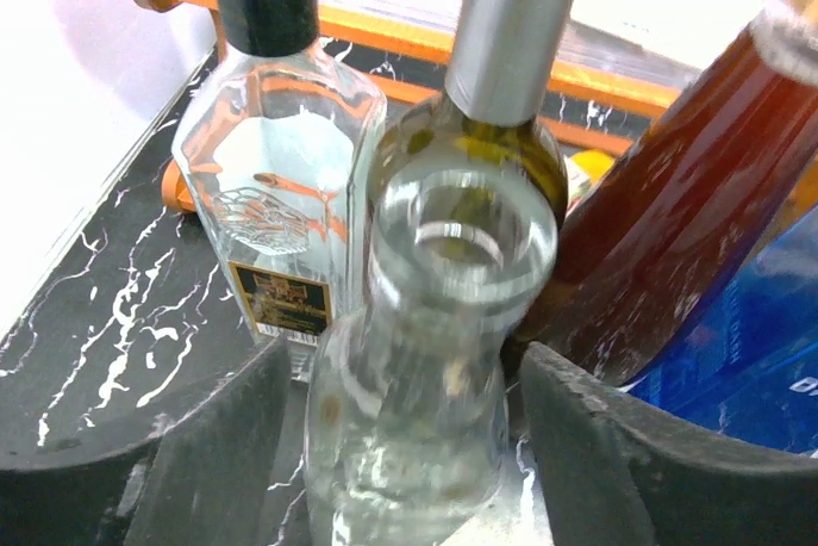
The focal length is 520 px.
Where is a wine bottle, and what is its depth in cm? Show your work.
Pixel: (659, 237)
Edge pixels: (651, 127), (762, 230)
Span in the image = sqrt((762 - 651)**2 + (230 - 127)**2) = 151 px
Actual span ~ 4.8 cm
Distance = focal length * actual span / span in the image = 520 * 4.8 / 151 = 16.5 cm
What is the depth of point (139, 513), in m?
0.071
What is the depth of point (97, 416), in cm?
31.0
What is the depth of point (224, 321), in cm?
34.9
